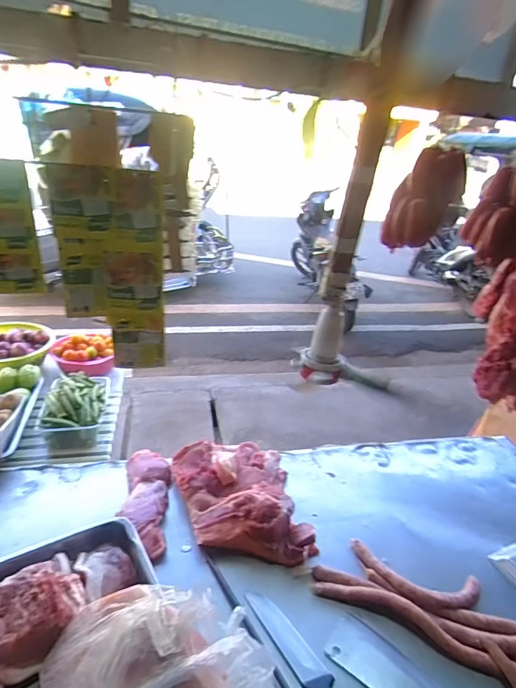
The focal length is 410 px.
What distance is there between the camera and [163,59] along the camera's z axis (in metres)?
0.53

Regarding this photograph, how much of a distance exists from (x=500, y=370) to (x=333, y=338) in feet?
1.20

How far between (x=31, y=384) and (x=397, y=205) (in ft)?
3.72

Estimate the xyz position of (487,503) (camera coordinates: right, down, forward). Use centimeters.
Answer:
(57.4, 39.9, 103.2)

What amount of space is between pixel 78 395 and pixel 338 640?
83.9 centimetres

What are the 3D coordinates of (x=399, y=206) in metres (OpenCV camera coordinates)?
(0.225, -0.220, 0.658)

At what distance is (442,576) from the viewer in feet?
2.99

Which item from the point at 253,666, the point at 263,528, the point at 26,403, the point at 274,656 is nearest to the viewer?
the point at 253,666

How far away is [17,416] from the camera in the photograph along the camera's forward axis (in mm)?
1094

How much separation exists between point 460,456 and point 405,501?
12.31 inches

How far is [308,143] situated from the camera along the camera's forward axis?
589mm

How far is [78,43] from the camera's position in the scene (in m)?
0.50

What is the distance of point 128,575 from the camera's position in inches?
24.95

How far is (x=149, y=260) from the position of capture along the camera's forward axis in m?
0.64

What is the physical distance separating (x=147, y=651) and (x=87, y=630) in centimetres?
9.2

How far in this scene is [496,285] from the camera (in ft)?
2.77

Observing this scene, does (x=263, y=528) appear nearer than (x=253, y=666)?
No

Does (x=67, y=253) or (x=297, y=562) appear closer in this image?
(x=67, y=253)

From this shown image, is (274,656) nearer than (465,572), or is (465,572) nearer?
(274,656)

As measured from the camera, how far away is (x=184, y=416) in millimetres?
2428

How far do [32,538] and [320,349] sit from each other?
0.70 m

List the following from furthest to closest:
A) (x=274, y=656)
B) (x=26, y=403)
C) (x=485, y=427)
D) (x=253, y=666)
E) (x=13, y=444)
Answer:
1. (x=485, y=427)
2. (x=26, y=403)
3. (x=13, y=444)
4. (x=274, y=656)
5. (x=253, y=666)

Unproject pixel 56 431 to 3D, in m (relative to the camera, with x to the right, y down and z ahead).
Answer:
(-0.520, 0.225, 1.064)
